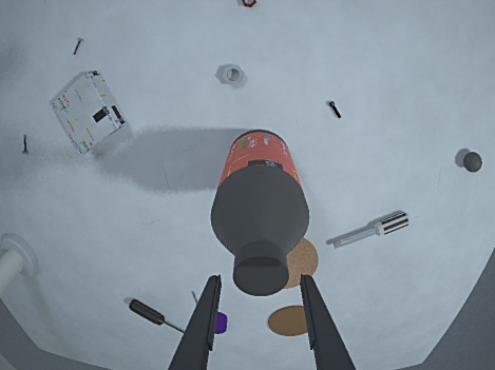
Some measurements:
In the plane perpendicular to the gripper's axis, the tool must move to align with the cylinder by 6.4 cm left and 27.0 cm down.
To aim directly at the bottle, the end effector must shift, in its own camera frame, up.
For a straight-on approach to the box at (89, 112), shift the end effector 18.5 cm left and 6.6 cm up.
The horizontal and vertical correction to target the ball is 27.7 cm right and 0.9 cm up.
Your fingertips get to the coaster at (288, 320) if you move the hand 4.7 cm right, 28.9 cm down and 20.4 cm forward.
